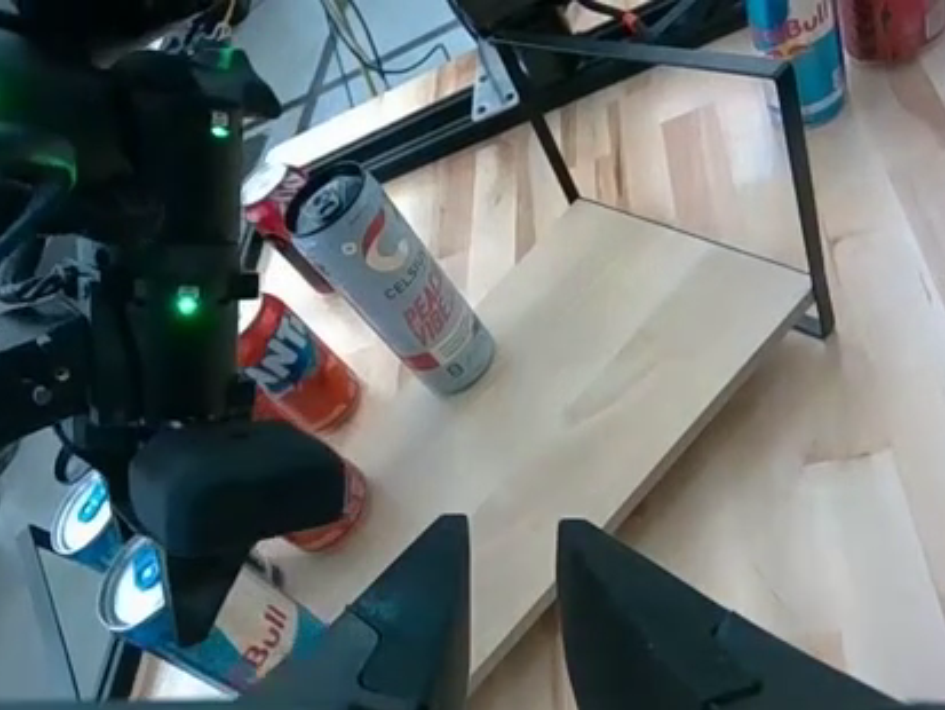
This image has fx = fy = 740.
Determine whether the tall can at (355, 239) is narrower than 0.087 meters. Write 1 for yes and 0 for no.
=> 1
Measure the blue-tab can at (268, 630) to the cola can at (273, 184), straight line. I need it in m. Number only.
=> 0.423
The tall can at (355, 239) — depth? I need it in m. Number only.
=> 0.397
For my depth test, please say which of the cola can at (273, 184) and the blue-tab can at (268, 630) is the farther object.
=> cola can
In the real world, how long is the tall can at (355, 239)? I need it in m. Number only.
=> 0.161
